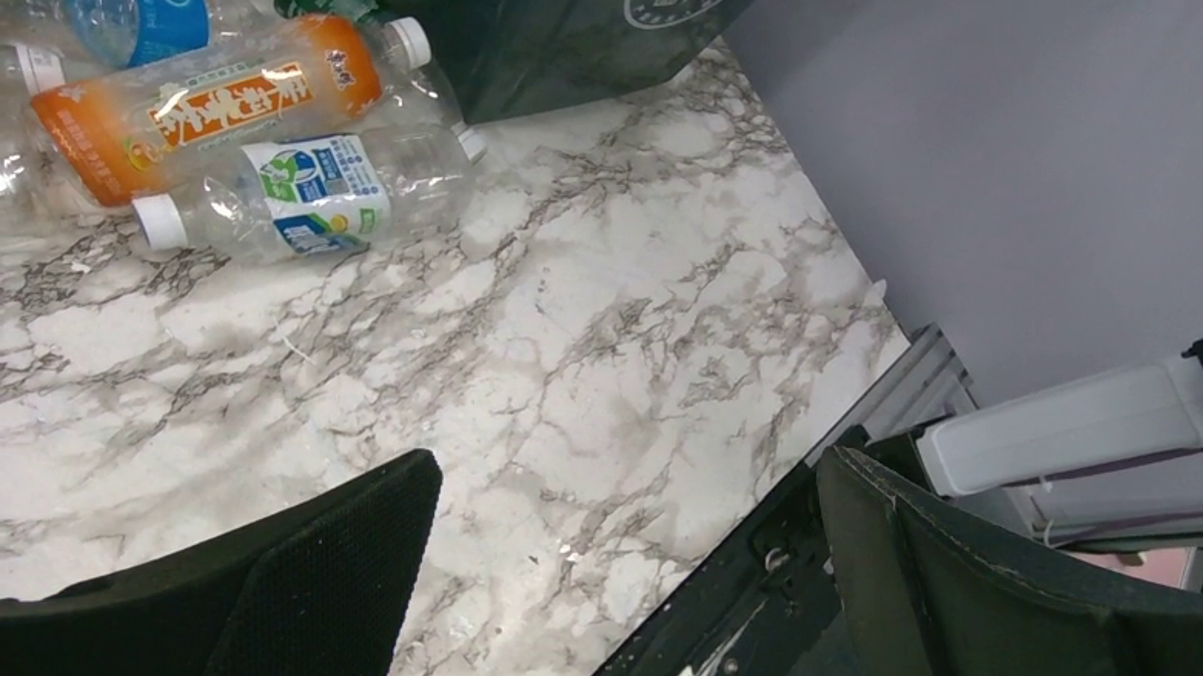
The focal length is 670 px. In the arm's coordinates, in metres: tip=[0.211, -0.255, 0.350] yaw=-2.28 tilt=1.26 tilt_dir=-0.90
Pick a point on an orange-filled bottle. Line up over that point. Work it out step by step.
Orange-filled bottle: pixel (137, 123)
Going straight down, the gripper lands at: (369, 560)
Error right in the image ~ -0.160 m
Error up in the image ~ 0.221 m
Image right, in the arm's axes = (cos(yaw), sin(yaw)) = (cos(-2.28), sin(-2.28)) = (-0.651, -0.759)
Image up, in the arm's axes = (-sin(yaw), cos(yaw)) = (0.759, -0.651)
Move = error right * image right + error up * image up = -0.160 * (-0.651, -0.759) + 0.221 * (0.759, -0.651) = (0.272, -0.022) m
Goal = tip + move = (0.211, -0.255) + (0.272, -0.022) = (0.483, -0.277) m
Distance to move = sqrt(0.272**2 + (-0.022)**2) = 0.273 m
Lined up already (within 0.02 m)? 0.273 >= 0.02, so no
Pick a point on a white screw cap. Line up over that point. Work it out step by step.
White screw cap: pixel (156, 208)
Going straight down, the gripper lands at: (369, 560)
Error right in the image ~ -0.145 m
Error up in the image ~ 0.185 m
Image right, in the arm's axes = (cos(yaw), sin(yaw)) = (cos(-2.28), sin(-2.28)) = (-0.651, -0.759)
Image up, in the arm's axes = (-sin(yaw), cos(yaw)) = (0.759, -0.651)
Move = error right * image right + error up * image up = -0.145 * (-0.651, -0.759) + 0.185 * (0.759, -0.651) = (0.235, -0.010) m
Goal = tip + move = (0.211, -0.255) + (0.235, -0.010) = (0.446, -0.265) m
Distance to move = sqrt(0.235**2 + (-0.010)**2) = 0.235 m
Lined up already (within 0.02 m)? 0.235 >= 0.02, so no
